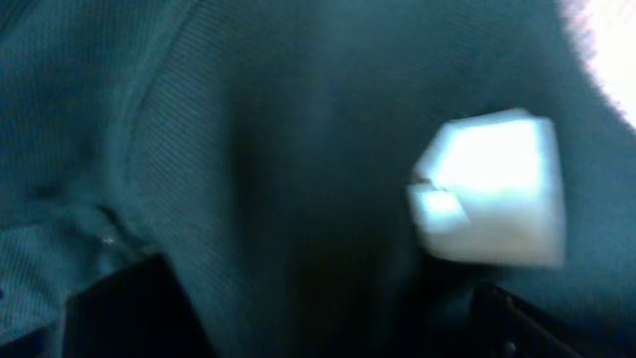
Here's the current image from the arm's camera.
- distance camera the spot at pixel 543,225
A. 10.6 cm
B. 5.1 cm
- A. 10.6 cm
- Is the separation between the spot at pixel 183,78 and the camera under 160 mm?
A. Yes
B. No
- A. Yes
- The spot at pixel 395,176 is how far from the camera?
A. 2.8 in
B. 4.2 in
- B. 4.2 in
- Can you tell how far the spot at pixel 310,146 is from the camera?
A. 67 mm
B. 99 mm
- B. 99 mm
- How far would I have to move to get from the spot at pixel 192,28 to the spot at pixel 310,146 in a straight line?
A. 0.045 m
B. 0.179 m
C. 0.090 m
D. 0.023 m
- A. 0.045 m
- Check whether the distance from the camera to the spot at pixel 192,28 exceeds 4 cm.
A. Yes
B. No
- A. Yes
